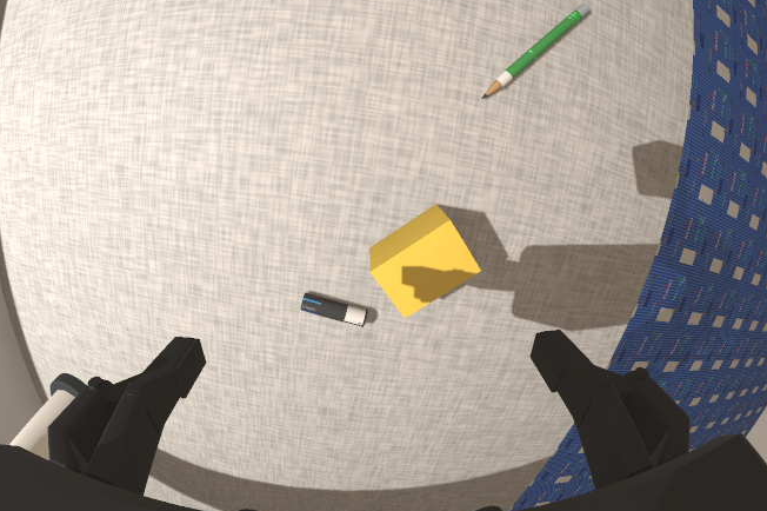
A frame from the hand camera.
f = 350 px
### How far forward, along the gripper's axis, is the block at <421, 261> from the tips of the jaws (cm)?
About 10.9 centimetres, forward only.

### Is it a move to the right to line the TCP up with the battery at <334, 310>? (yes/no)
No.

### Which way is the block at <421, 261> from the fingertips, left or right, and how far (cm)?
Approximately 3.4 centimetres to the right.

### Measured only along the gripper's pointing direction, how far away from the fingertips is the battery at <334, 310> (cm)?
Approximately 14.1 centimetres.

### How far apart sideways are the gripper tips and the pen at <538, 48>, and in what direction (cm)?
It's 12.0 centimetres to the right.

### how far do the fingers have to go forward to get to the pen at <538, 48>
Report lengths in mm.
Around 147 millimetres to go.

